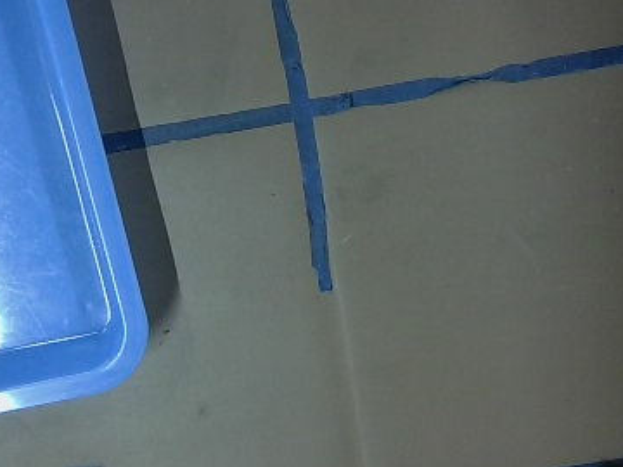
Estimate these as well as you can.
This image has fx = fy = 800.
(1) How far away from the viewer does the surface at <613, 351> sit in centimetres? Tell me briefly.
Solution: Roughly 46cm.
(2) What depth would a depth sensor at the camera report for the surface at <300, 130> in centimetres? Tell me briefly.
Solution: 42cm.
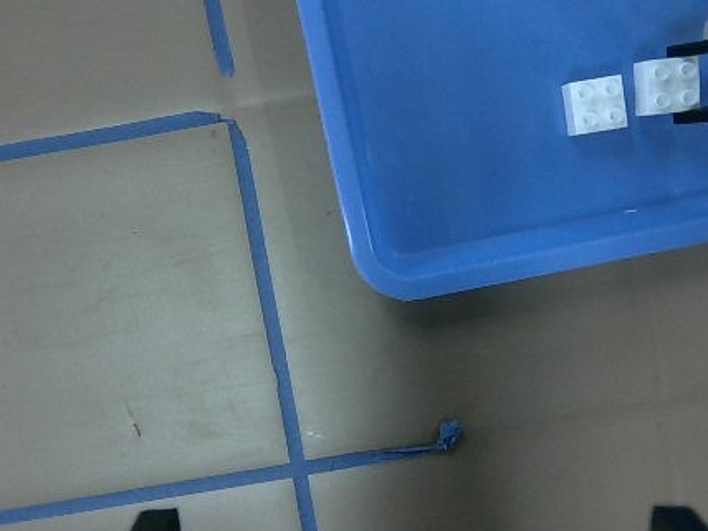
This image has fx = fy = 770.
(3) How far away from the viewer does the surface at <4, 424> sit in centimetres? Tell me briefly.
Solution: Roughly 52cm.
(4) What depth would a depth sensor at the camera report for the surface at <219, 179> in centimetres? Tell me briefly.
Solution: 50cm.
